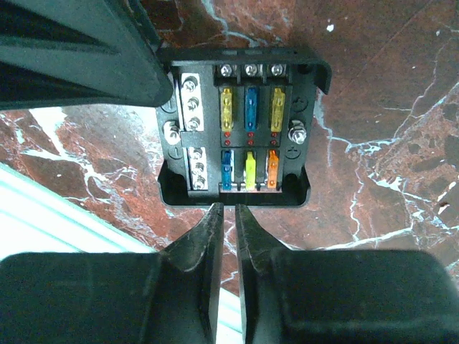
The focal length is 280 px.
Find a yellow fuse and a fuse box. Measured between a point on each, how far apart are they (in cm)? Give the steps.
Yellow fuse: pixel (280, 96), depth ≈ 13.4 cm
Fuse box: pixel (234, 121), depth ≈ 14.5 cm
Offset across the image ≈ 2.3 cm
Depth offset = 14.5 - 13.4 = 1.1 cm
Total distance = √(offset across the image² + depth offset²) = √(2.3² + 1.1²) = 2.5 cm
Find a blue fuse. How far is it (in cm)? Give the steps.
Pixel: (251, 96)
Edges: (250, 131), (251, 87)
Apparent size = √((251 - 250)² + (131 - 87)²) = 44 px
True size ≈ 2.2 cm
Depth = focal length × true size / apparent size = 280 × 2.2 / 44 = 14.0 cm
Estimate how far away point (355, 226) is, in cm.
22.2
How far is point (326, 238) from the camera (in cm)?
22.9
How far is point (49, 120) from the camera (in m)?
0.17
